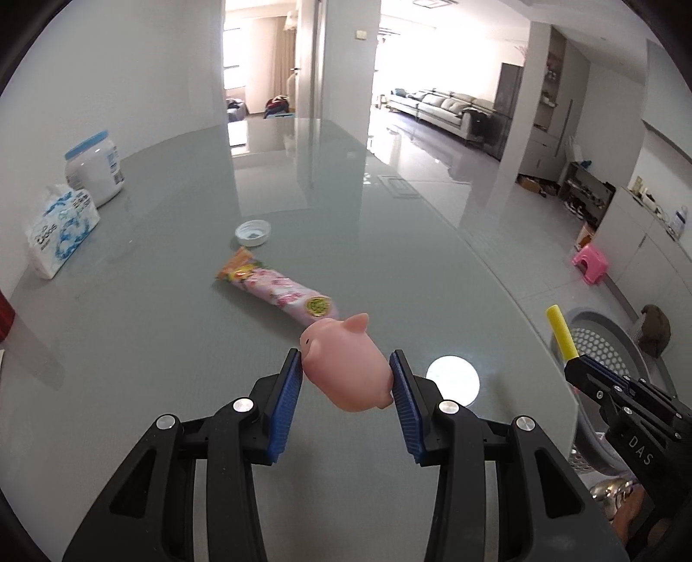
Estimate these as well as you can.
Query: Please tell me the depth of the surface at (482, 164) as seen from the camera.
Result: 302.8cm.
Query: what is distance of the surface at (186, 154) to the camera
Result: 54.9cm.
Query: Estimate the distance between the camera and the surface at (398, 271).
Result: 27.0cm.
Query: Is the surface at (188, 175) further back in the scene than the surface at (338, 346)? (yes/no)
Result: Yes.
Query: Can you estimate how far the surface at (482, 164) is from the surface at (398, 271)?
Result: 373.0cm.
